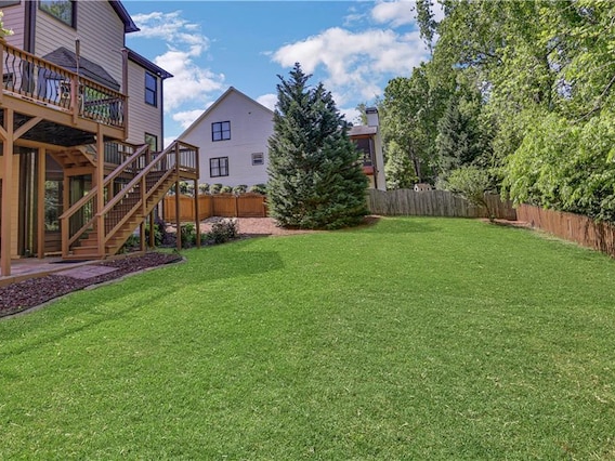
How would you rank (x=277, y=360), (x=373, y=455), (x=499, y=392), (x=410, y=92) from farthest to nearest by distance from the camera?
(x=410, y=92)
(x=277, y=360)
(x=499, y=392)
(x=373, y=455)

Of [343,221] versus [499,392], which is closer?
[499,392]

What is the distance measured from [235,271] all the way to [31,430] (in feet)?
15.2

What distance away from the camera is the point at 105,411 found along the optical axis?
8.92 feet

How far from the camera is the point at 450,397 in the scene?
286 cm

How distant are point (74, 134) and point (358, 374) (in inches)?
360

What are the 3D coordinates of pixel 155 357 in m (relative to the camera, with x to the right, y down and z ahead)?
(-1.56, 1.31, 3.54)

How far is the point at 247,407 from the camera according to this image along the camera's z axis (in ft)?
9.02

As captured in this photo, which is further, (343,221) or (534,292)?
(343,221)

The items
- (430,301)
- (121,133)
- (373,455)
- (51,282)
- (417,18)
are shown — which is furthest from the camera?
(417,18)

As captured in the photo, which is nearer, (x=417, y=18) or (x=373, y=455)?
(x=373, y=455)

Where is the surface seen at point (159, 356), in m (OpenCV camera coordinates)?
(-1.53, 1.31, 3.57)

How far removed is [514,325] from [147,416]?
4155 millimetres

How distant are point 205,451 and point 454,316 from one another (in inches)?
137

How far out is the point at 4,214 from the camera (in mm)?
6211

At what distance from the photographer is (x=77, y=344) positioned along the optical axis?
3857 mm

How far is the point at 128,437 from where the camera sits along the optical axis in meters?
2.44

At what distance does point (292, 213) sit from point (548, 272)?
9116 mm

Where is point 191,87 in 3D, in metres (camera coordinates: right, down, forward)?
(-5.90, -7.30, 17.48)

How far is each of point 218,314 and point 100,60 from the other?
1177cm

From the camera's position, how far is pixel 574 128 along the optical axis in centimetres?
461

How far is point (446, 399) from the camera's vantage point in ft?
9.28

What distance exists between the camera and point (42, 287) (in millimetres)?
6027
